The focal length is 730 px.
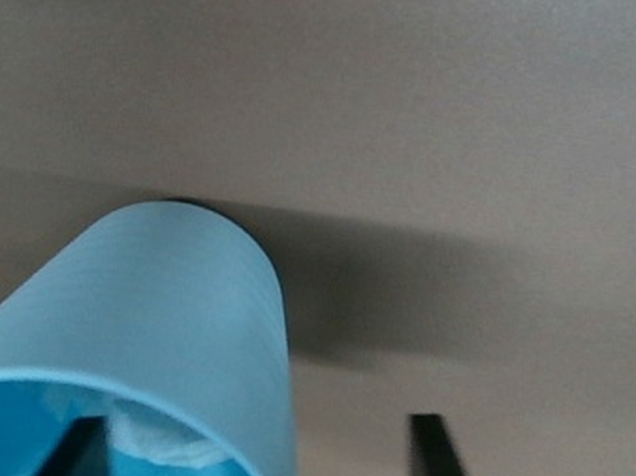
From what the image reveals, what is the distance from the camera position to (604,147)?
16.7 cm

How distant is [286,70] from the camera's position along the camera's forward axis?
161 millimetres

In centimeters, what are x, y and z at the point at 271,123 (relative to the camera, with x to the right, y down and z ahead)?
(-1.1, -2.7, 16.7)

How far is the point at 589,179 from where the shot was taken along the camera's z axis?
171 millimetres

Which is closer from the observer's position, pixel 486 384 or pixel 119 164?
pixel 119 164

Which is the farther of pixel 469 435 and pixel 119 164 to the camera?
pixel 469 435

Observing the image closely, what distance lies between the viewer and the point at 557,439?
8.18 inches

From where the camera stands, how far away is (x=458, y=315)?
189 mm

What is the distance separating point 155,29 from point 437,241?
8.3 centimetres

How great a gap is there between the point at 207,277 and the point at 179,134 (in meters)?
0.040

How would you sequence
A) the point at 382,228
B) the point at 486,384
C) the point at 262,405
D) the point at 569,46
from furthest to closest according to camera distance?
the point at 486,384
the point at 382,228
the point at 569,46
the point at 262,405

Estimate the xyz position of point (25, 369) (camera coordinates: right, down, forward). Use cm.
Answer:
(-4.3, 1.9, 10.7)

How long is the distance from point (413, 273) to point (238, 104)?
0.199 feet

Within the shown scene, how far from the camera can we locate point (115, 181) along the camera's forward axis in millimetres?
175

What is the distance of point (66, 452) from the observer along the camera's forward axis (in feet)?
0.463

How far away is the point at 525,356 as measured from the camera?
19.5 cm

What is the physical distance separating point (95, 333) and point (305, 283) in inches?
3.03

